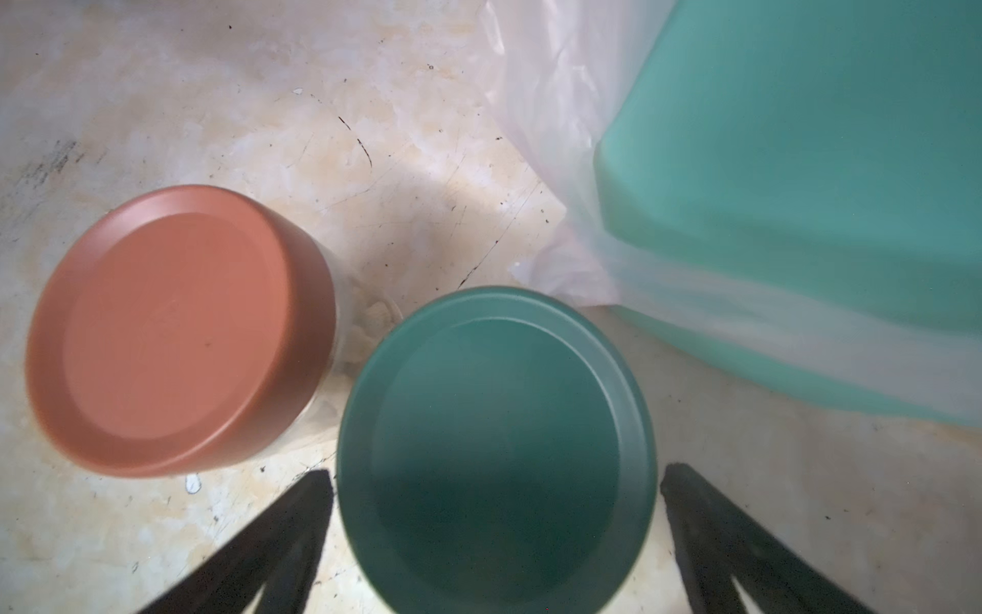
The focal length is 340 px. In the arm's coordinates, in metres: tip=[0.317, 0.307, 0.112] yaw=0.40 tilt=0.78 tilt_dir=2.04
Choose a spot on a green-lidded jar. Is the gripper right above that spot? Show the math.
Green-lidded jar: pixel (495, 441)
Where the gripper would land: (496, 498)
Offset right in the picture: about 0.001 m
Offset up in the picture: about 0.015 m
Picture right, in the arm's axes = (cos(yaw), sin(yaw)) = (cos(0.40), sin(0.40)) = (0.921, 0.389)
Picture up, in the arm's axes = (-sin(yaw), cos(yaw)) = (-0.389, 0.921)
Move = offset right * picture right + offset up * picture up = 0.001 * (0.921, 0.389) + 0.015 * (-0.389, 0.921) = (-0.005, 0.014) m
Goal = tip + move = (0.317, 0.307) + (-0.005, 0.014) = (0.312, 0.321) m
Distance to move = sqrt((-0.005)^2 + 0.014^2) = 0.015 m
Lined up (within 0.02 m)? 0.015 < 0.02, so yes
